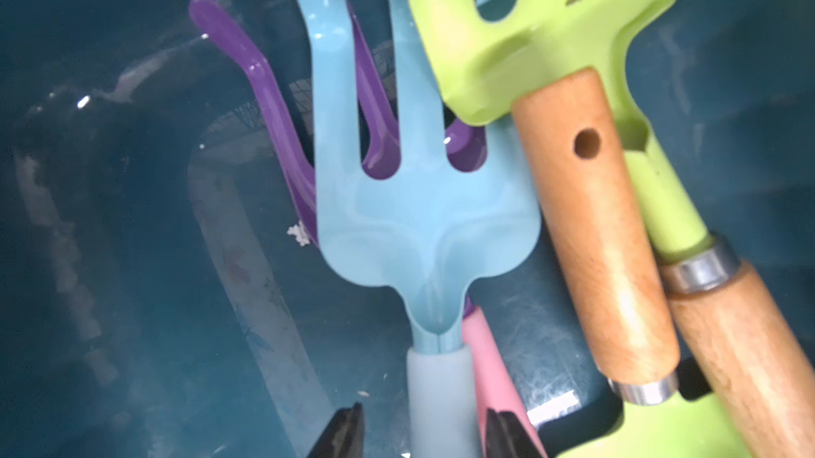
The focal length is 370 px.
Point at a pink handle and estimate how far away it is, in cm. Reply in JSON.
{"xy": [493, 386], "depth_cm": 11.1}
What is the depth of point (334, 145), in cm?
10.3
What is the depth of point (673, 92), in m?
0.12
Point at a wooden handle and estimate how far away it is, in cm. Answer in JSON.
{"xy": [562, 117], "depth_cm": 8.6}
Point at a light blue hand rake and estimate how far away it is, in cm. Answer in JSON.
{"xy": [435, 227], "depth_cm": 10.0}
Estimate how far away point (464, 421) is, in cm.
8.8
